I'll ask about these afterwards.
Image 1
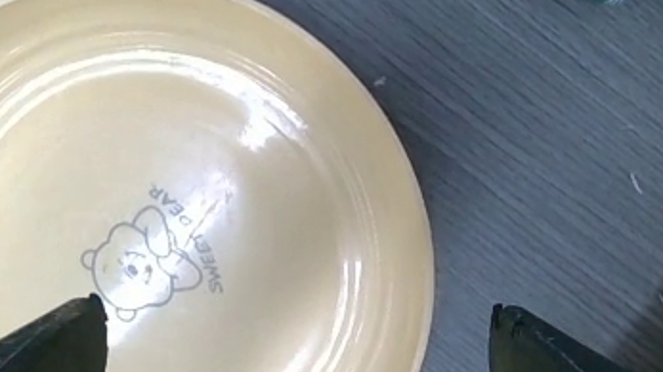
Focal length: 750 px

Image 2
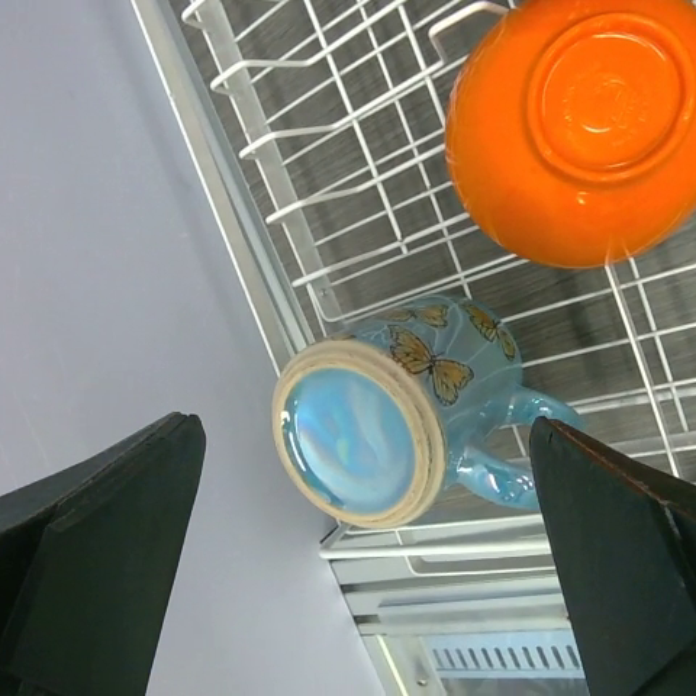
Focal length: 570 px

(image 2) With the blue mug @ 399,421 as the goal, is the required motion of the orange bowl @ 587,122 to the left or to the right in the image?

Left.

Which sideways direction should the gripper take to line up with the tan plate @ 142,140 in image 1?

Left.

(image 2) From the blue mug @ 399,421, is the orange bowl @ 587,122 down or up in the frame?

Up.

